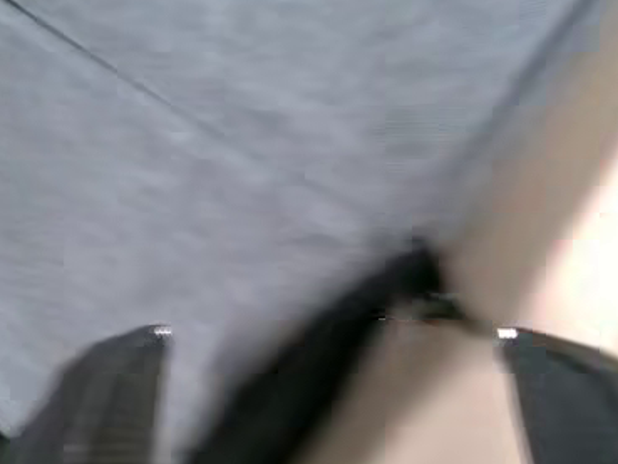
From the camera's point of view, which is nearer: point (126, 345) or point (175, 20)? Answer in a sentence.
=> The closer one is point (126, 345).
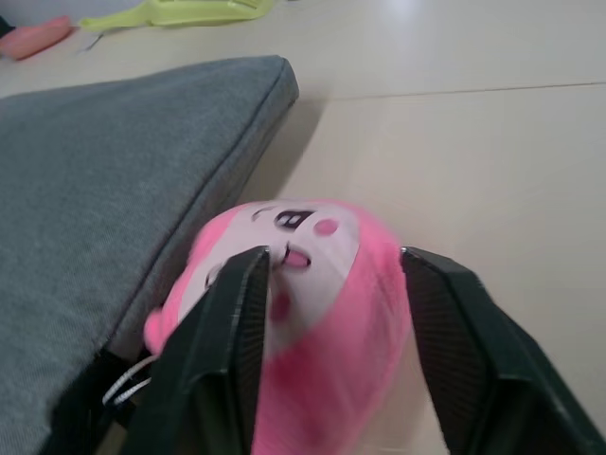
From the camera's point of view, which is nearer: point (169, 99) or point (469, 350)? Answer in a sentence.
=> The closer one is point (469, 350).
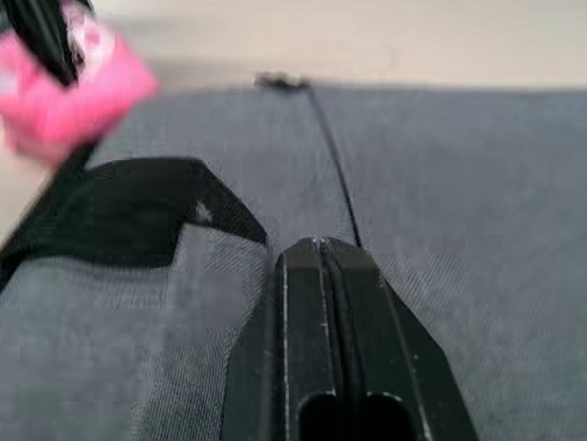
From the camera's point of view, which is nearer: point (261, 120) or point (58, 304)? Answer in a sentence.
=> The closer one is point (58, 304).
